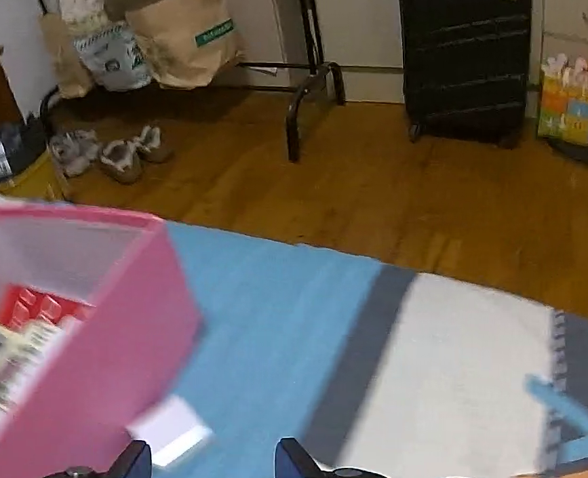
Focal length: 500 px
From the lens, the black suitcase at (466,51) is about 1.26 m away.
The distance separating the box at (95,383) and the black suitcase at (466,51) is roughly 1.30 m.
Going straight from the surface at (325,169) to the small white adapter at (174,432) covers 1.14 m.
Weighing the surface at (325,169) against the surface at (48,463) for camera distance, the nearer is the surface at (48,463).
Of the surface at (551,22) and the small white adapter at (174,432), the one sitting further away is the surface at (551,22).
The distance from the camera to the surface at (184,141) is 1.58 m.
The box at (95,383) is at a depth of 0.26 m.
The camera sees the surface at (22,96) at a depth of 1.61 m.
